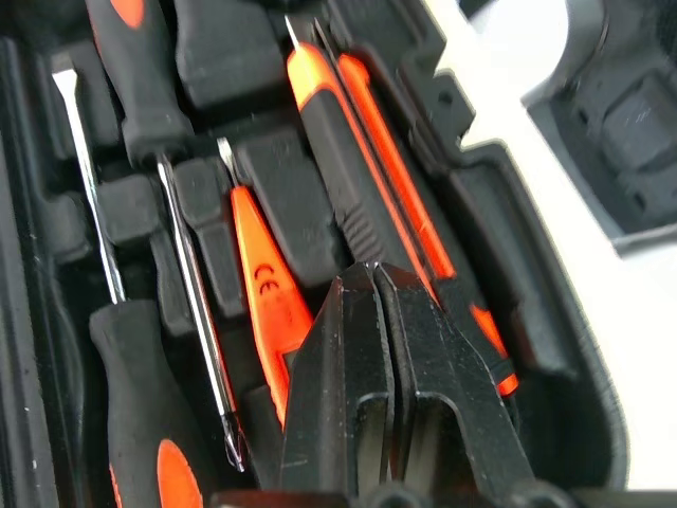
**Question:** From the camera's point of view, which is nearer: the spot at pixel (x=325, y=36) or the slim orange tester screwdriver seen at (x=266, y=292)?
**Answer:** the slim orange tester screwdriver seen at (x=266, y=292)

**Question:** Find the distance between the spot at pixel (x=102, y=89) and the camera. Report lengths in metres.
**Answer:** 0.140 metres

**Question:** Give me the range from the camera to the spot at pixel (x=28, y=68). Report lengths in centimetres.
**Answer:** 14.0 centimetres

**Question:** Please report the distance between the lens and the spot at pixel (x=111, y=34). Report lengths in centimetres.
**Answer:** 13.6 centimetres

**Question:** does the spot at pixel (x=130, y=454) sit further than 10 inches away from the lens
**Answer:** no

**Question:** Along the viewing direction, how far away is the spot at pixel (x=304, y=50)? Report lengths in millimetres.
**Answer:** 133 millimetres

